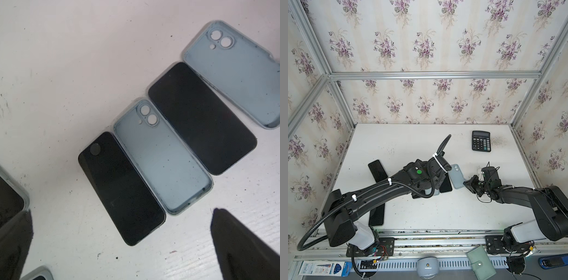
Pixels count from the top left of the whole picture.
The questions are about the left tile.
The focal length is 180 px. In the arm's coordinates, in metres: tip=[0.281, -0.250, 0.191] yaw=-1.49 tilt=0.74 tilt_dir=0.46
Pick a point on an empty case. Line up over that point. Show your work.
Empty case: pixel (245, 75)
Spot straight below the gripper: (161, 181)
Offset right in the picture: about 0.120 m
Offset up in the picture: about 0.134 m
Picture right, in the arm's axes = (cos(yaw), sin(yaw)) = (cos(-1.49), sin(-1.49)) = (0.081, -0.997)
Picture up, in the arm's axes = (-sin(yaw), cos(yaw)) = (0.997, 0.081)
Move = offset right * picture right + offset up * picture up = 0.120 * (0.081, -0.997) + 0.134 * (0.997, 0.081) = (0.143, -0.109) m
Target = tip + move = (0.281, -0.250) + (0.143, -0.109) = (0.424, -0.359) m
Distance to move = sqrt(0.143^2 + (-0.109)^2) = 0.180 m
Lined up already (within 0.02 m)? 0.180 >= 0.02, so no
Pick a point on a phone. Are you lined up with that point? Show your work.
Phone: pixel (202, 118)
Spot straight below the gripper: (161, 181)
Offset right in the picture: about 0.061 m
Offset up in the picture: about 0.080 m
Picture right, in the arm's axes = (cos(yaw), sin(yaw)) = (cos(-1.49), sin(-1.49)) = (0.081, -0.997)
Picture up, in the arm's axes = (-sin(yaw), cos(yaw)) = (0.997, 0.081)
Move = offset right * picture right + offset up * picture up = 0.061 * (0.081, -0.997) + 0.080 * (0.997, 0.081) = (0.085, -0.054) m
Target = tip + move = (0.281, -0.250) + (0.085, -0.054) = (0.366, -0.304) m
Distance to move = sqrt(0.085^2 + (-0.054)^2) = 0.101 m
Lined up (within 0.02 m)? 0.101 >= 0.02, so no
